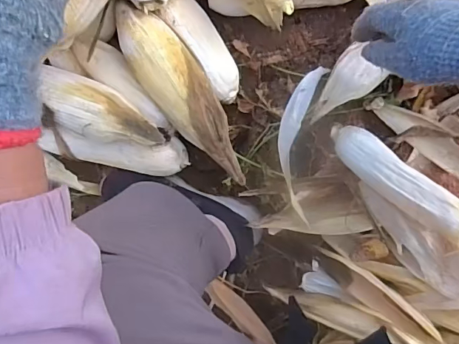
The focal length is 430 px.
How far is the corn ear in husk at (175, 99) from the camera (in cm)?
58.4
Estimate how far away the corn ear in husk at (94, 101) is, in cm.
59.4
